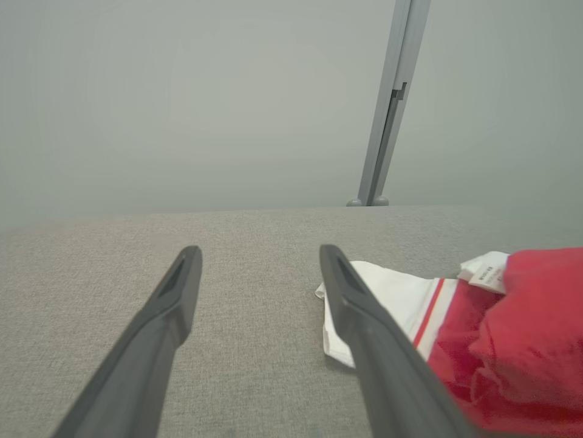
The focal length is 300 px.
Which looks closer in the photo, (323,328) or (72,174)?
(323,328)

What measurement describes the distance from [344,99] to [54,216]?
0.70 metres

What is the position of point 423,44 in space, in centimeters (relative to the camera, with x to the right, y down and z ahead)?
(26.1, -34.6, 61.8)

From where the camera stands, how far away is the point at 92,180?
62.4 centimetres

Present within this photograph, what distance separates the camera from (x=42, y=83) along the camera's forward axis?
1.703 feet

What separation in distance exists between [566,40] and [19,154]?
46.32 inches

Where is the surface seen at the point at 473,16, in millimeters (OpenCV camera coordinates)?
(353, -393, 604)

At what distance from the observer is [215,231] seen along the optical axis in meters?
0.35

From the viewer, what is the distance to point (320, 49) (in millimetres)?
584

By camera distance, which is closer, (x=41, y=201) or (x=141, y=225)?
(x=141, y=225)

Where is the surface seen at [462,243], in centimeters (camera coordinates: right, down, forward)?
(19.5, 2.9, 35.2)

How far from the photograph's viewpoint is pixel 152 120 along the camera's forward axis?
58.9 centimetres

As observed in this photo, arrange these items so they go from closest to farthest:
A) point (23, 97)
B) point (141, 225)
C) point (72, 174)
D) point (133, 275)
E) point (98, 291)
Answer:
point (98, 291), point (133, 275), point (141, 225), point (23, 97), point (72, 174)

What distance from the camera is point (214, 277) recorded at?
27.2 centimetres

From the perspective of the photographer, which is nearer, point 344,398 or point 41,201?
point 344,398

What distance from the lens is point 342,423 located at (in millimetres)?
170

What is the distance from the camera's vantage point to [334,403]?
0.18 meters

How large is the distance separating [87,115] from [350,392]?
0.66 meters

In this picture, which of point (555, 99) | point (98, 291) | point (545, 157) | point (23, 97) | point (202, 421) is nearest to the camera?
point (202, 421)

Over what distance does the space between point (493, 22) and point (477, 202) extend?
1.369 ft

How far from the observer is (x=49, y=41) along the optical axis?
19.37 inches

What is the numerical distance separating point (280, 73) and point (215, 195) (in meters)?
0.29

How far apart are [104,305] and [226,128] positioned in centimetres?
46.9
